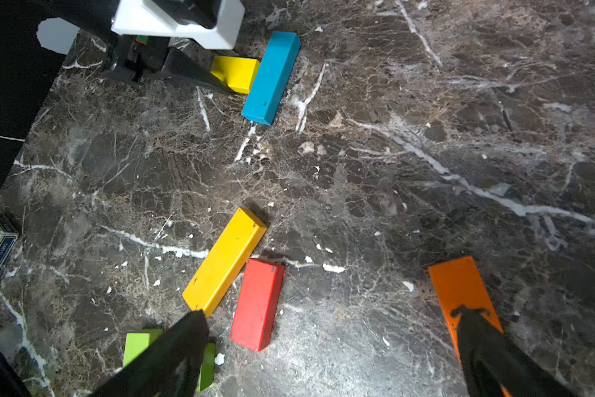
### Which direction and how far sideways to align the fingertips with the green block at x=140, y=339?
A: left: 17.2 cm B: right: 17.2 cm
A: left: 17.2 cm

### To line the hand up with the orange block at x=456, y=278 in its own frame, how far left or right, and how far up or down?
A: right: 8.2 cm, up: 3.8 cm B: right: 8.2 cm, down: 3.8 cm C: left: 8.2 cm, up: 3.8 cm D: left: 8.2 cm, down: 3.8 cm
B: right: 8.2 cm, down: 3.8 cm

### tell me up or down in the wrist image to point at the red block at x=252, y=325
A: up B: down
B: down

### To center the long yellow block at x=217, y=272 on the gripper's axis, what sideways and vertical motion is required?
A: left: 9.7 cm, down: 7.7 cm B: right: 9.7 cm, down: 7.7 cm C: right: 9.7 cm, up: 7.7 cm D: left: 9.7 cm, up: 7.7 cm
A: left: 9.7 cm, down: 7.7 cm

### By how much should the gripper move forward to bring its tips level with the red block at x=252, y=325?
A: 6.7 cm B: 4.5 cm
A: 6.7 cm

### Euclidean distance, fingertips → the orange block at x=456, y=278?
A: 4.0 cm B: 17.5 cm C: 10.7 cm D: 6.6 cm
C: 10.7 cm

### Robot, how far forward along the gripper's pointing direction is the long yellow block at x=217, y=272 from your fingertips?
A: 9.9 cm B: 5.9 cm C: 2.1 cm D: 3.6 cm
A: 9.9 cm

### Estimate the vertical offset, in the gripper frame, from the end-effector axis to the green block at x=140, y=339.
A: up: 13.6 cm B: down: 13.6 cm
B: down: 13.6 cm

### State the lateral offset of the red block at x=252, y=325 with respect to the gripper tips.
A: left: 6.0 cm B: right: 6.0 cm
A: left: 6.0 cm

